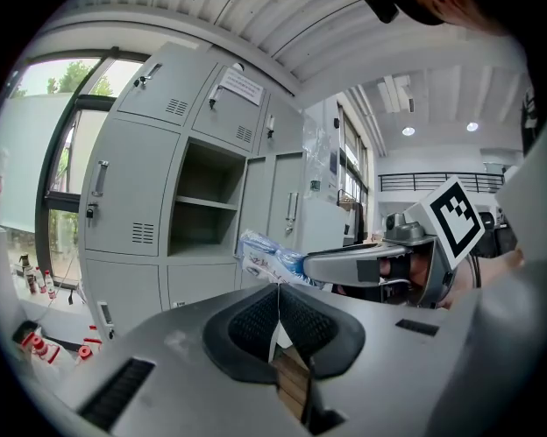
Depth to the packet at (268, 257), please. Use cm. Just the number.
15.8
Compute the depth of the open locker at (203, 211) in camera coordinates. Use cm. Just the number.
79.9
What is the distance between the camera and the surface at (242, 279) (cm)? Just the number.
54.3
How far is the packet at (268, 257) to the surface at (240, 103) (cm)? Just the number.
67.2
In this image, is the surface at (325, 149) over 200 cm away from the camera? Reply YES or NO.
NO
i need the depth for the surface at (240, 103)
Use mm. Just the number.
482
